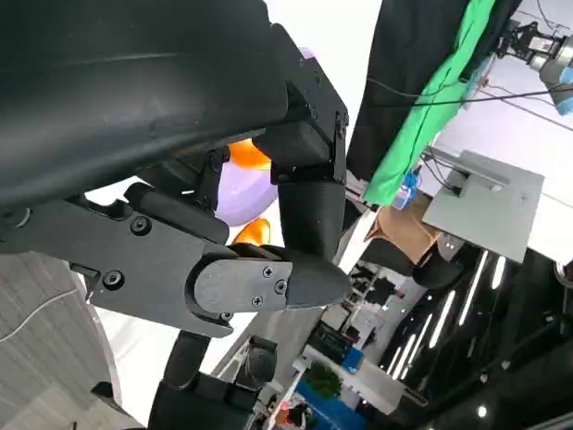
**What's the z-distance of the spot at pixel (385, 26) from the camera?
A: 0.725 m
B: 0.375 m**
A

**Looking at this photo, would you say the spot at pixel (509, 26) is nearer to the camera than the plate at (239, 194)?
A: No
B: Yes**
A

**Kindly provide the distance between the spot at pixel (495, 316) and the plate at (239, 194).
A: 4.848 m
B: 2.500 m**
A

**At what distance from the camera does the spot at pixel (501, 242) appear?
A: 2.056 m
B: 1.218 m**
B

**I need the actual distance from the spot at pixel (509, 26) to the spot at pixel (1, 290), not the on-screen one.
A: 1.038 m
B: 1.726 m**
B

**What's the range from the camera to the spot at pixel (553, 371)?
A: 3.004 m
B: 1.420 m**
A

